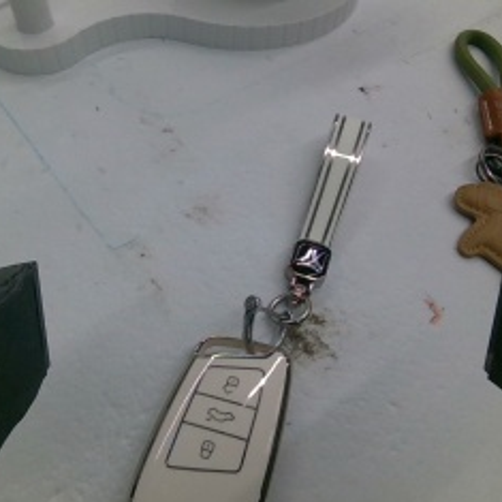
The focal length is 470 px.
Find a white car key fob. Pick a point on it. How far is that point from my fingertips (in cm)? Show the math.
Where the fingertips would meet: at (259, 287), depth: about 11.4 cm
White car key fob: at (212, 451), depth: about 14.3 cm
Forward = object depth - fingertip depth = 14.3 - 11.4 = 2.9 cm
Right of the fingertips: about -1.2 cm
Down from the fingertips: about 5.3 cm
Distance = sqrt(forward^2 + right^2 + down^2) = sqrt(2.9^2 + (-1.2)^2 + 5.3^2) = 6.2 cm
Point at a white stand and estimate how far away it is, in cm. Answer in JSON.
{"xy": [41, 37], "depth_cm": 25.3}
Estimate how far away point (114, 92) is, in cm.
25.0
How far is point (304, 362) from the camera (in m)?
0.175
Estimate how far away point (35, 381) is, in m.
0.090
